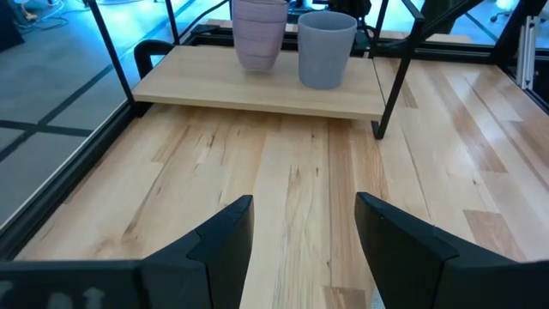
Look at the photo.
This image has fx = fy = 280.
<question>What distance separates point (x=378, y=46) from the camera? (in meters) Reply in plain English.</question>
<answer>From where the picture was taken, point (x=378, y=46) is about 0.655 m away.</answer>
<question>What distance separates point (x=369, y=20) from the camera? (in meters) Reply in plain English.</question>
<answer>From where the picture was taken, point (x=369, y=20) is about 0.623 m away.</answer>
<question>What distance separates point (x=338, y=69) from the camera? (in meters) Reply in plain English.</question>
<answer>From where the picture was taken, point (x=338, y=69) is about 0.433 m away.</answer>
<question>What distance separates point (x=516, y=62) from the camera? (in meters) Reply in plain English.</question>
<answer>From where the picture was taken, point (x=516, y=62) is about 0.616 m away.</answer>
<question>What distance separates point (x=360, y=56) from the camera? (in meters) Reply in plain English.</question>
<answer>From where the picture was taken, point (x=360, y=56) is about 0.641 m away.</answer>
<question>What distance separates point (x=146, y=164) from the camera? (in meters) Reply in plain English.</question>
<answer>From where the picture was taken, point (x=146, y=164) is about 0.388 m away.</answer>
